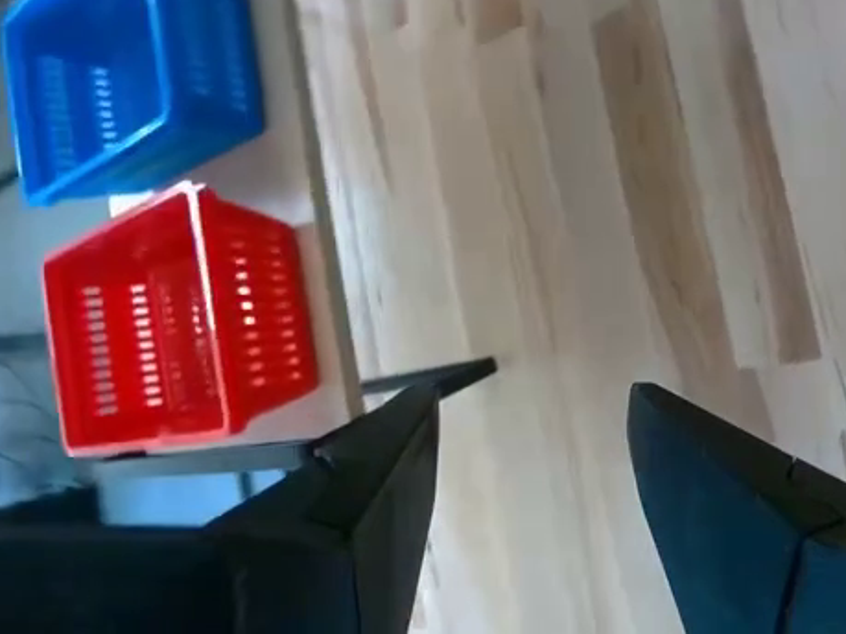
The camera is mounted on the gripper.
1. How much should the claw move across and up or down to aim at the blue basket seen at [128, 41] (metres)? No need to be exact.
0.23 left and 0.08 up
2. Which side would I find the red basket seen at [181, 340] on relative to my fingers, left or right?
left
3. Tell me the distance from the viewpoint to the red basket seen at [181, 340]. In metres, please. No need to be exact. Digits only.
0.36
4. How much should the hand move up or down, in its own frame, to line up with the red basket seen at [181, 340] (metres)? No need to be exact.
0.09 down
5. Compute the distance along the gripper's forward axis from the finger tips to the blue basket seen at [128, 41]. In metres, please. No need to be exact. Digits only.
0.29
